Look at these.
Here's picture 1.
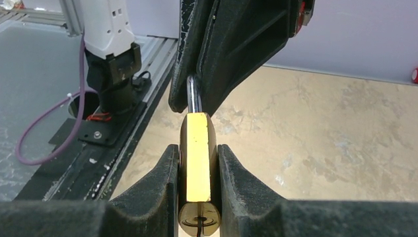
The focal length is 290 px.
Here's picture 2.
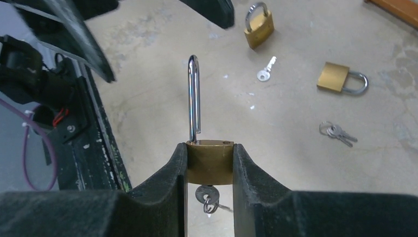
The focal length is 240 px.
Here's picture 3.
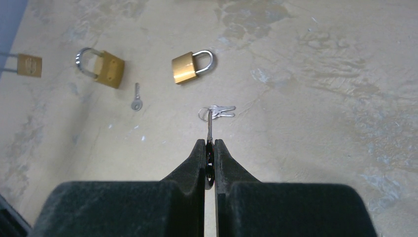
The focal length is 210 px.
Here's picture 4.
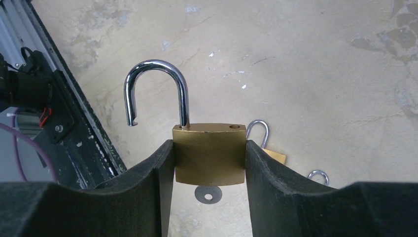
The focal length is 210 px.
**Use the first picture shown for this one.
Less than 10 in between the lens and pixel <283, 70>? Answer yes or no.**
No

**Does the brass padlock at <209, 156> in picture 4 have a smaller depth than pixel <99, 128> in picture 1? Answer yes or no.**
Yes

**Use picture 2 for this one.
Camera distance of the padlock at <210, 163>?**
5.6 in

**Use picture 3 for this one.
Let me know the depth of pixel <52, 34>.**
17.7 in

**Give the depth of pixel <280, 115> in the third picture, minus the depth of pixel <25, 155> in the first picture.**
-9.4 in

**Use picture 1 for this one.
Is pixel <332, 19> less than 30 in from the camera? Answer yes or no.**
Yes

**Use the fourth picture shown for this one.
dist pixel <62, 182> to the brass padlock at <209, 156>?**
15.0 in

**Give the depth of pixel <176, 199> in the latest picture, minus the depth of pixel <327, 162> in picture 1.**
-6.4 in

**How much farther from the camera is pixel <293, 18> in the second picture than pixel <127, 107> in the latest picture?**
9.5 in

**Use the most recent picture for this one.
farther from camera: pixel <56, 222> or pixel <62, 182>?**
Pixel <62, 182>

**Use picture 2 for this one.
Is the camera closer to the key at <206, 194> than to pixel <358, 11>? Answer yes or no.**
Yes

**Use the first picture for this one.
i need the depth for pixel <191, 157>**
4.3 in

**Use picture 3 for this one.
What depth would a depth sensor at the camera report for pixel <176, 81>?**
11.2 in

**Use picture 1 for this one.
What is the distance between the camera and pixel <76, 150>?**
19.1 in

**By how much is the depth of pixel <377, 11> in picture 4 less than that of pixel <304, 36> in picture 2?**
3.9 in

